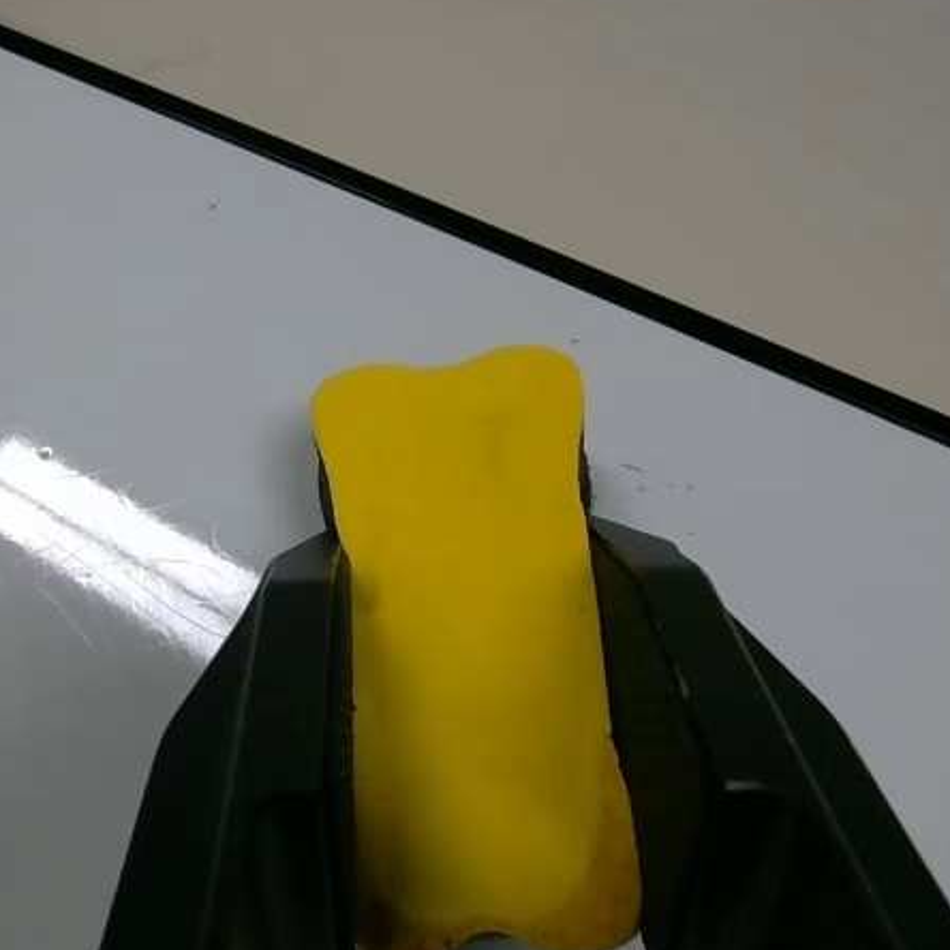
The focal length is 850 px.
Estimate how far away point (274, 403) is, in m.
0.123
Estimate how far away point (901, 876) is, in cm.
5.9
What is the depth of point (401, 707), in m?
0.087
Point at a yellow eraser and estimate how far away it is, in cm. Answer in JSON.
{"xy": [493, 824], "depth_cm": 8.2}
